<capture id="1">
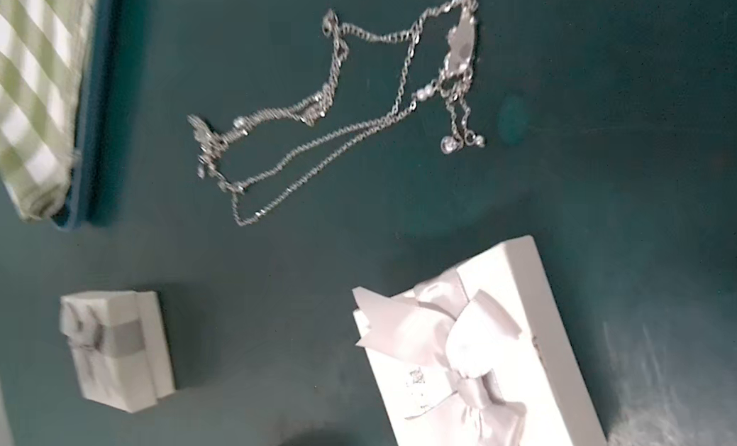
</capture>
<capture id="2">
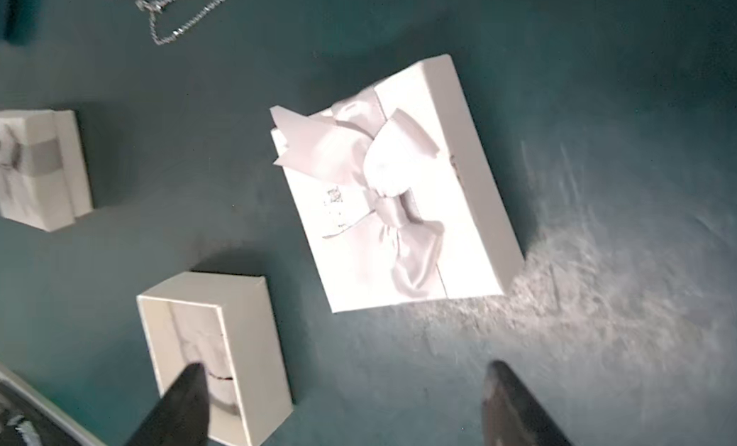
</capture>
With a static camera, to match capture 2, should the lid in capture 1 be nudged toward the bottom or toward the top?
toward the top
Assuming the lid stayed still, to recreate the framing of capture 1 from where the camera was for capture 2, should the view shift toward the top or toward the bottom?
toward the top
